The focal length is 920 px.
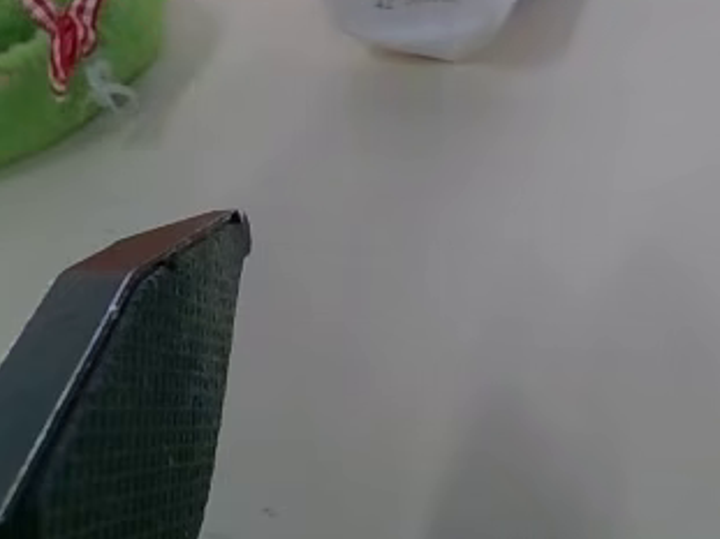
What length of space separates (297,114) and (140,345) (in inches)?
5.28

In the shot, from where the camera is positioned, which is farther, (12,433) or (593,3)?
(593,3)

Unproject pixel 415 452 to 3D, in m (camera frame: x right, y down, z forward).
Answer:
(0.008, 0.026, 0.136)

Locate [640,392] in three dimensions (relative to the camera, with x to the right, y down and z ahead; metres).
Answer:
(0.042, 0.019, 0.137)

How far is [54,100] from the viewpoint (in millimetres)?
202

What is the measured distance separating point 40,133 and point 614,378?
5.23 inches

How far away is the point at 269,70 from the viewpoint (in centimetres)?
21.6

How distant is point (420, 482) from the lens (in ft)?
0.43

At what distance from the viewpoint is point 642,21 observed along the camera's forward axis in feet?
0.69

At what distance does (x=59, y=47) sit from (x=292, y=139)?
53mm

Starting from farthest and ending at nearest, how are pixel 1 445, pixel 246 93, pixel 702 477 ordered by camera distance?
pixel 246 93 → pixel 702 477 → pixel 1 445

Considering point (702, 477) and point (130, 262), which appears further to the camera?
point (702, 477)

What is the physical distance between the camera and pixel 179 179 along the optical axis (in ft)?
0.62

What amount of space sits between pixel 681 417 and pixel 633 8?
4.79 inches

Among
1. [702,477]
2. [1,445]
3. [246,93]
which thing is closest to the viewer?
[1,445]

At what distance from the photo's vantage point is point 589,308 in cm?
14.9

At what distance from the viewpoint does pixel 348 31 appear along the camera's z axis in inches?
8.43

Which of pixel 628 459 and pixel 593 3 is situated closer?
pixel 628 459

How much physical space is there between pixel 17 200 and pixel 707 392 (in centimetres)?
13.9

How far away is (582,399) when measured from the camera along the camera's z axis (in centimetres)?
13.8

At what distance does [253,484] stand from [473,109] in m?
0.10

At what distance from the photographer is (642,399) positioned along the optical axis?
0.445 feet

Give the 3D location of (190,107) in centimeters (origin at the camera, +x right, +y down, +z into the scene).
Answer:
(-3.7, -3.7, 20.9)
